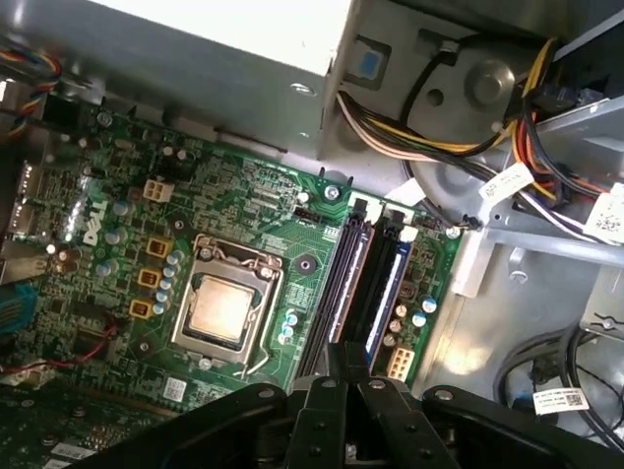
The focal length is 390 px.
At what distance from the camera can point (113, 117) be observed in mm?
215

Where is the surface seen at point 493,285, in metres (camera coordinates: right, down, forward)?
(0.113, 0.031, 0.240)

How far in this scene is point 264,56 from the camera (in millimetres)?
75

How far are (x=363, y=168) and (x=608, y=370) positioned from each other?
20.1 centimetres

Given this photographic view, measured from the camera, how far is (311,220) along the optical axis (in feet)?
0.694

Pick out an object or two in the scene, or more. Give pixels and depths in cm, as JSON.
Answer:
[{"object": "processor", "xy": [219, 308], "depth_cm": 21.8}]

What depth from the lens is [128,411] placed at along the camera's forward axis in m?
0.213

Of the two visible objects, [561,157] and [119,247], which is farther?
[119,247]

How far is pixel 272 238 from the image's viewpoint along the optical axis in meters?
0.220

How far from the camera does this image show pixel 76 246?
221mm

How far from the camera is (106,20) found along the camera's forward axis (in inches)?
3.31

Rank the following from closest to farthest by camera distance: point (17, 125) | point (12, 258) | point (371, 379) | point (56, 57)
point (371, 379) < point (56, 57) < point (17, 125) < point (12, 258)

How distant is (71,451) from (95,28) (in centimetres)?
18.1

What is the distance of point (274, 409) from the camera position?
102 mm

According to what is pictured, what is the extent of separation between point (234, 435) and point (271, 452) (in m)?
0.016

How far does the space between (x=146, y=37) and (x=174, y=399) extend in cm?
20.5

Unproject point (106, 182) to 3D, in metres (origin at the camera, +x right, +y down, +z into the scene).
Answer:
(-0.115, -0.029, 0.218)

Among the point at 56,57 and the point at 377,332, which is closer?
the point at 56,57
